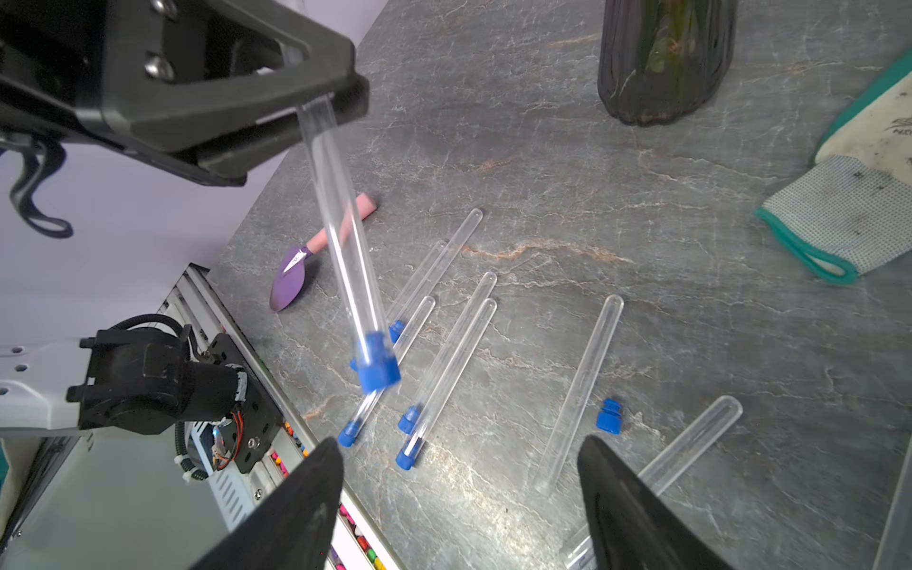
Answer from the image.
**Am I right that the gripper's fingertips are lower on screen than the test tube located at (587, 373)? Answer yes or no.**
Yes.

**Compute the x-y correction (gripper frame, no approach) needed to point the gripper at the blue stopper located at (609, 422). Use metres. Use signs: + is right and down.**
(0.107, 0.101)

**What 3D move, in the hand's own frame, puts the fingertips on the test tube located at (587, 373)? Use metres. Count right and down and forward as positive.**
(0.099, 0.086, 0.131)

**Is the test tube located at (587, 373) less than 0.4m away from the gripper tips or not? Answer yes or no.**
Yes.

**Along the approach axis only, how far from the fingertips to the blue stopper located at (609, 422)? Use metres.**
0.099

